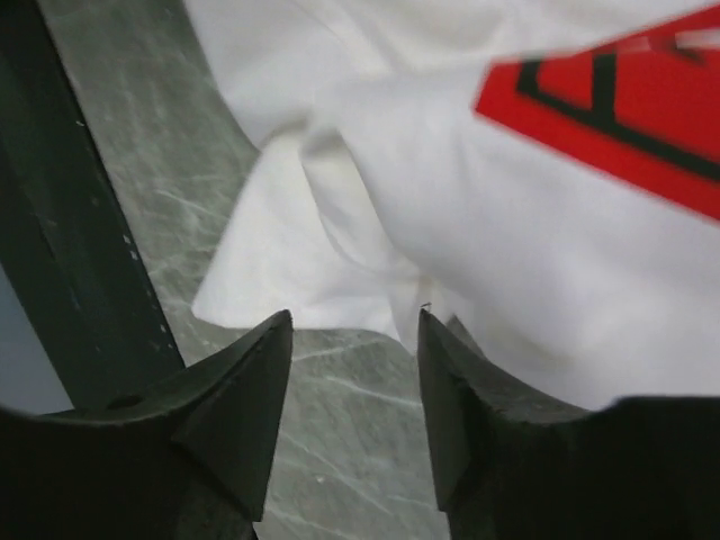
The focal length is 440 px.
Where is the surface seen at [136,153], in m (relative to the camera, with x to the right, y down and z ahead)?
(-0.139, -0.068, 0.262)

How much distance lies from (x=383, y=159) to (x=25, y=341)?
1.170 feet

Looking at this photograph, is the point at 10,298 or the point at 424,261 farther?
the point at 10,298

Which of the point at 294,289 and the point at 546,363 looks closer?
the point at 546,363

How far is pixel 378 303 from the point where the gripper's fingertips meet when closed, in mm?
93

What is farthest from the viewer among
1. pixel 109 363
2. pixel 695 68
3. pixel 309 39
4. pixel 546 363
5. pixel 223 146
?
pixel 109 363

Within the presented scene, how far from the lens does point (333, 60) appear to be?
0.182 meters

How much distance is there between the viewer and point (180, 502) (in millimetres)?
66

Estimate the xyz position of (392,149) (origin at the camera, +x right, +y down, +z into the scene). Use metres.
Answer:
(0.007, -0.036, 0.134)

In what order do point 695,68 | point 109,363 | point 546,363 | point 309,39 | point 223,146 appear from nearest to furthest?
point 695,68 → point 546,363 → point 309,39 → point 223,146 → point 109,363

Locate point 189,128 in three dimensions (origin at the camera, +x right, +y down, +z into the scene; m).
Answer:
(-0.101, -0.078, 0.247)

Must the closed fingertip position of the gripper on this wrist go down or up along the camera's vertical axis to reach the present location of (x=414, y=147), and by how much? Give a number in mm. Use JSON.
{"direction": "up", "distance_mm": 54}

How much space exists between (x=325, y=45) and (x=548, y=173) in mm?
107

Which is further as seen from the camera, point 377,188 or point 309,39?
point 309,39

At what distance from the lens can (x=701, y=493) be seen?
0.096 ft

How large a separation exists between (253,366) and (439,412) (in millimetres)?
43

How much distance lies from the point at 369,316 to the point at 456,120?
139 mm

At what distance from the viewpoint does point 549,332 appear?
5.78 inches

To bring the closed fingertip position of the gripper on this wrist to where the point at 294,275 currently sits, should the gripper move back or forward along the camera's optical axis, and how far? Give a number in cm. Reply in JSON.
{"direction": "forward", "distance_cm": 9.9}

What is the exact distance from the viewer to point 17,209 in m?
0.297

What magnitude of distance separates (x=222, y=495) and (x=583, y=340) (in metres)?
0.119

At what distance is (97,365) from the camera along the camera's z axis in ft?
1.063

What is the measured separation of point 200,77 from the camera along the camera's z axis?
0.236 meters

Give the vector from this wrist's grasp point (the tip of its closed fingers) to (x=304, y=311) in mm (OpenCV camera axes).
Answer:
(-31, 6, 104)

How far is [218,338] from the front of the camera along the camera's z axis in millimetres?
289

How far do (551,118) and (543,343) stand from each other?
0.073 metres

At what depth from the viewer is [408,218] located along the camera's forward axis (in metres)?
0.139
